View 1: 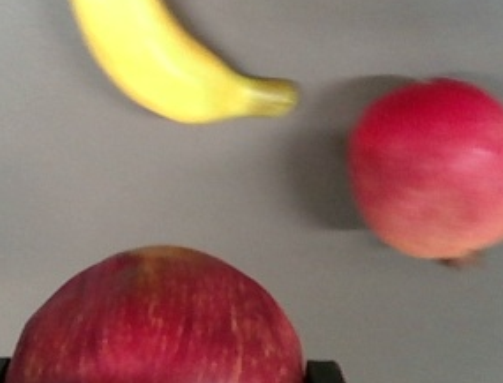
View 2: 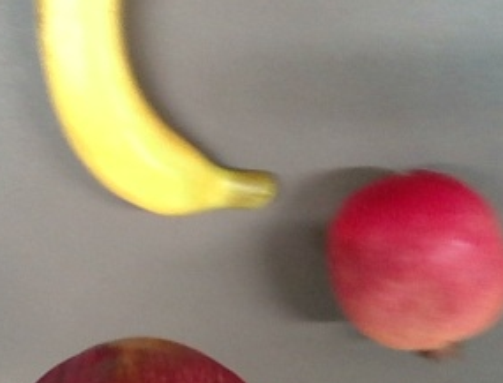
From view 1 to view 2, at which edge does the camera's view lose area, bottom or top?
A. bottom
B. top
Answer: A
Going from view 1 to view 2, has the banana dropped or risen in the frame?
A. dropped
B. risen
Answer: A
